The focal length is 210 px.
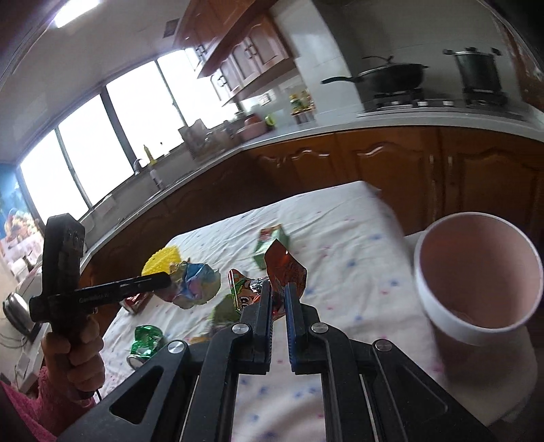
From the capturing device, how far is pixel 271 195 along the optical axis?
1580mm

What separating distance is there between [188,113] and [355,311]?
2.310 metres

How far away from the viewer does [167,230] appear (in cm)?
134.2

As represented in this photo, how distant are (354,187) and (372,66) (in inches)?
38.50

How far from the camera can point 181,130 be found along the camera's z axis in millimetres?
1598

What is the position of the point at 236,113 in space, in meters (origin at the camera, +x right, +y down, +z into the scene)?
(-0.439, -1.332, 2.025)

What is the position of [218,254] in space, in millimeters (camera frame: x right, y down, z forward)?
(-131, 48, 468)

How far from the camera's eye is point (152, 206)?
1273 millimetres

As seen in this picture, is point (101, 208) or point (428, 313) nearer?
point (428, 313)

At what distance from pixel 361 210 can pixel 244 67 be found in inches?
61.65

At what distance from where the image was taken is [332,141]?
0.851m

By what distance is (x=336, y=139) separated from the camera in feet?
2.707

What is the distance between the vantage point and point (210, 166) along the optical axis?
1454 mm

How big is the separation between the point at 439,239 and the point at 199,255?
0.516m

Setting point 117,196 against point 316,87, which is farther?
point 117,196

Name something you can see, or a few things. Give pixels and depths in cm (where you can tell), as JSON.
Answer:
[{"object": "bin", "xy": [476, 326]}, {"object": "orange snack packet", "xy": [289, 272], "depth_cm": 15.8}, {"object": "crushed green can", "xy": [146, 341], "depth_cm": 27.1}]

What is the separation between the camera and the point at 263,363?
65 mm
